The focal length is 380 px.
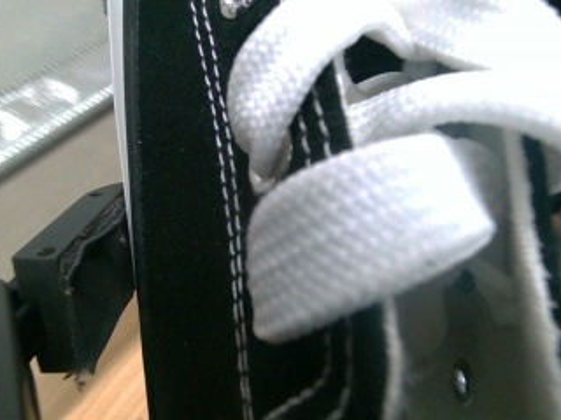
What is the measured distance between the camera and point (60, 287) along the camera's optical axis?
69 mm

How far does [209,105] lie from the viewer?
0.234 ft

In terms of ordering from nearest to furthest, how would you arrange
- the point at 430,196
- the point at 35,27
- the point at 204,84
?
the point at 430,196
the point at 204,84
the point at 35,27

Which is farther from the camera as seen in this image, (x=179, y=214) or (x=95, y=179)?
(x=95, y=179)

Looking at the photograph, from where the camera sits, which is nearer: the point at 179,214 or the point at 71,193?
the point at 179,214

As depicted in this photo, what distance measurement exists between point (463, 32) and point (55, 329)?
87mm

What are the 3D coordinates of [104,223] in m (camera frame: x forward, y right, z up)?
(0.082, -0.039, -0.003)

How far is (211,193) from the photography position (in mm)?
74

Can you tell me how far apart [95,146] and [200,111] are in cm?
29.3

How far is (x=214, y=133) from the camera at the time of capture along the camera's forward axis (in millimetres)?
72

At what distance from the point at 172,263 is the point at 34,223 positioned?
27.0cm

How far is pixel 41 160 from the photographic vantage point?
305 mm

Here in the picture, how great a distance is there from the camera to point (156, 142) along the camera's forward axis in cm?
7.6

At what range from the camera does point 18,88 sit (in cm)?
32.0

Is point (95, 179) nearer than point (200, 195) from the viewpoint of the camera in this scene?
No

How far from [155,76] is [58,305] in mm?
48

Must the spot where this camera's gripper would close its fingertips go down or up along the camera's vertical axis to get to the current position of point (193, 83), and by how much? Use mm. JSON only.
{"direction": "up", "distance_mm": 20}

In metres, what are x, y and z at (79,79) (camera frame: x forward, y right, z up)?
(0.339, -0.185, 0.120)

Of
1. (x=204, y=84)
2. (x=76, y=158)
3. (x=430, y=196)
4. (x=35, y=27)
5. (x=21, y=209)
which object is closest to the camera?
(x=430, y=196)

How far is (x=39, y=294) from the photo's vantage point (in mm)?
69

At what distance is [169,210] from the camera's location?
0.251 ft

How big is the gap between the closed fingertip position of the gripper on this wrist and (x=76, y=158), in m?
0.27

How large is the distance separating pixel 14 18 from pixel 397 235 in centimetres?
43.3

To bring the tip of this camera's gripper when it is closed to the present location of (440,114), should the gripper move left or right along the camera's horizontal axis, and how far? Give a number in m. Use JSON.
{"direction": "right", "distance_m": 0.022}

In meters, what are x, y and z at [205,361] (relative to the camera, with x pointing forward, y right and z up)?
(0.077, -0.015, -0.031)

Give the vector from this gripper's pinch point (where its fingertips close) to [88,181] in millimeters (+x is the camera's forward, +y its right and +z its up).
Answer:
(202, -160, 20)
